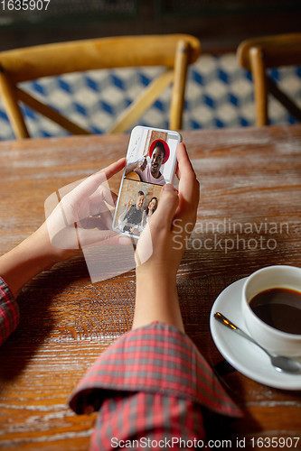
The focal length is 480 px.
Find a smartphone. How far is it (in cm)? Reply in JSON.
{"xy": [145, 177], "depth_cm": 63.5}
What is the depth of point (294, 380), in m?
0.471
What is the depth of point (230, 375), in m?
0.495
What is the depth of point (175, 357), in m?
0.461
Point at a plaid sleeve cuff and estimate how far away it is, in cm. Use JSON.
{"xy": [153, 371], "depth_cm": 45.1}
